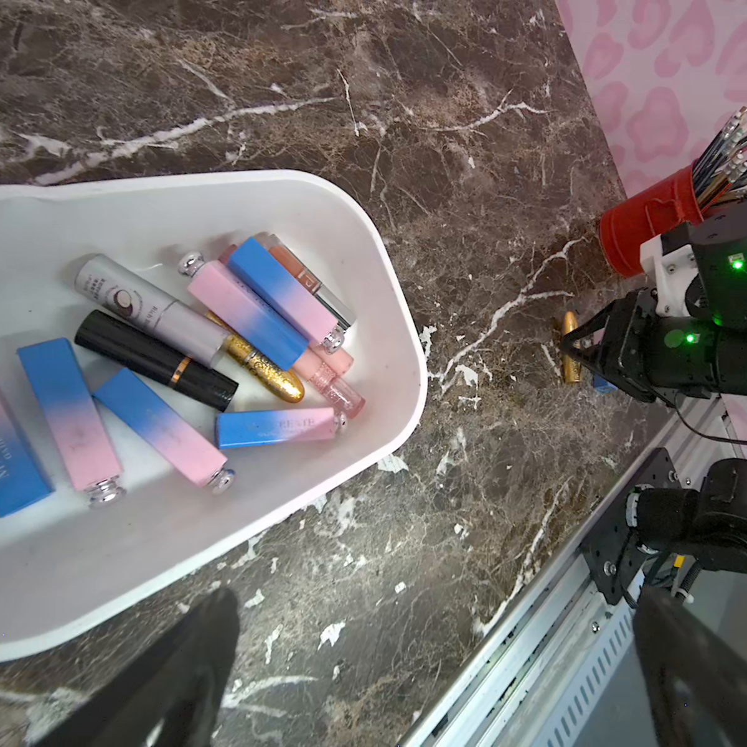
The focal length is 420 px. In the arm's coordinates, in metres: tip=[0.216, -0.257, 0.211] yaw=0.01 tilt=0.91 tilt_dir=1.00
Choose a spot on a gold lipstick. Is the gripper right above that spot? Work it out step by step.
Gold lipstick: pixel (282, 382)
Where the gripper would land: (244, 534)
Error right in the image ≈ 0.010 m
Error up in the image ≈ 0.086 m
Image right, in the arm's axes = (cos(yaw), sin(yaw)) = (cos(0.01), sin(0.01)) = (1.000, 0.010)
Image up, in the arm's axes = (-sin(yaw), cos(yaw)) = (-0.010, 1.000)
Move = error right × image right + error up × image up = 0.010 × (1.000, 0.010) + 0.086 × (-0.010, 1.000) = (0.009, 0.086) m
Goal = tip + move = (0.216, -0.257) + (0.009, 0.086) = (0.225, -0.171) m
Distance to move = √(0.009² + 0.086²) = 0.086 m
Lined up (within 0.02 m)? 0.086 ≥ 0.02, so no
